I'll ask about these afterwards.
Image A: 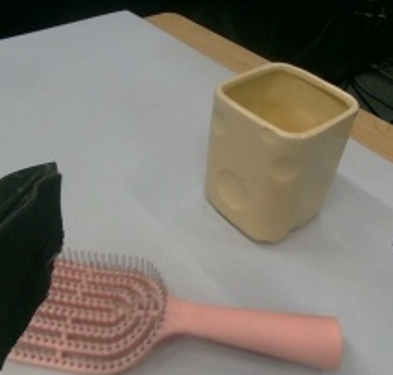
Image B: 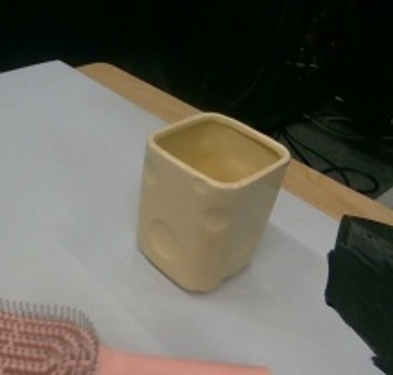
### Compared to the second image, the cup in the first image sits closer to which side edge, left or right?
Right

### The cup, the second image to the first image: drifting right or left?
Right

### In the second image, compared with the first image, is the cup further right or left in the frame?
Left

